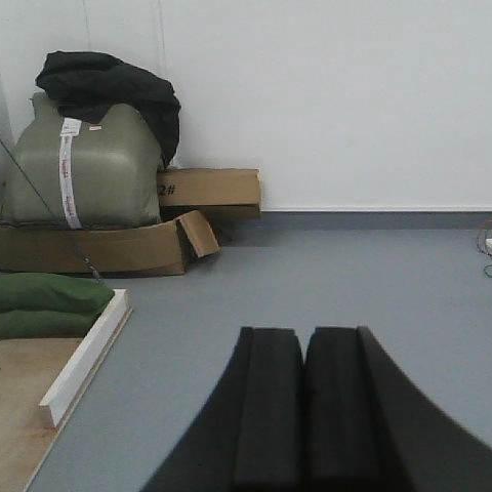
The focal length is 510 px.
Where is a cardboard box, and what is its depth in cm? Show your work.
Position in the image: (223, 194)
Edge pixels: (208, 169), (208, 217)
Apparent size = 217 - 169 = 48 px
Physical size ≈ 23.2 cm
Distance from the camera = focal length × physical size / apparent size = 510 × 23.2 / 48 = 246.5 cm
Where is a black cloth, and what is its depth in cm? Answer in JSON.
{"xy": [86, 82], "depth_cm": 217.0}
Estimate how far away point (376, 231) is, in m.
2.715
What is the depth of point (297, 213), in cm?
270.5
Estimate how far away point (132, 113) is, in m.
2.237
